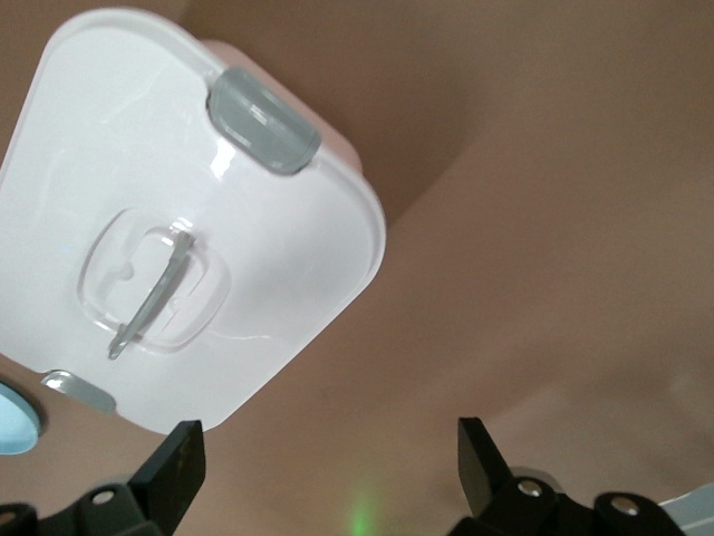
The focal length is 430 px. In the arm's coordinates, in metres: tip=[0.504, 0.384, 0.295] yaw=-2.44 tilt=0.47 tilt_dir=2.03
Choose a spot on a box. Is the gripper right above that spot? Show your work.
Box: pixel (258, 290)
Spot straight below the gripper: (366, 239)
Offset right in the image ≈ -0.080 m
Offset up in the image ≈ -0.046 m
Image right, in the arm's axes = (cos(yaw), sin(yaw)) = (cos(-2.44), sin(-2.44)) = (-0.764, -0.645)
Image up, in the arm's axes = (-sin(yaw), cos(yaw)) = (0.645, -0.764)
Move = offset right * image right + offset up * image up = -0.080 * (-0.764, -0.645) + (-0.046) * (0.645, -0.764) = (0.031, 0.087) m
Goal = tip + move = (0.504, 0.384) + (0.031, 0.087) = (0.535, 0.471) m
Length of the move = sqrt(0.031^2 + 0.087^2) = 0.092 m
Lined up (within 0.02 m)? 0.092 >= 0.02, so no
